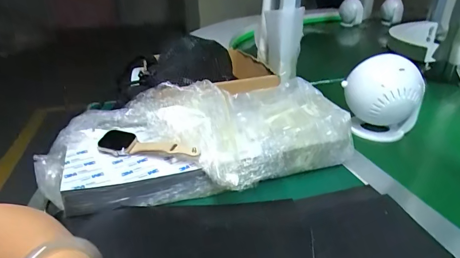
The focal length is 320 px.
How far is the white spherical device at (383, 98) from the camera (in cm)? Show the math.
Edge pixels: (383, 53), (383, 142)
Actual size ≈ 13.8 cm
Size in pixels = 142 - 53 = 89 px
Depth = focal length × actual size / size in pixels = 320 × 13.8 / 89 = 49.6 cm
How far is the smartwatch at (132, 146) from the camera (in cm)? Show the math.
Edge pixels: (102, 136), (196, 156)
Actual size ≈ 11.4 cm
Size in pixels = √((196 - 102)² + (156 - 136)²) = 96 px
Depth = focal length × actual size / size in pixels = 320 × 11.4 / 96 = 38.0 cm
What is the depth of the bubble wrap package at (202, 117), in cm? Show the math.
Edge pixels: (34, 168), (349, 113)
Actual size ≈ 40.4 cm
Size in pixels = √((349 - 34)² + (168 - 113)²) = 320 px
Depth = focal length × actual size / size in pixels = 320 × 40.4 / 320 = 40.4 cm
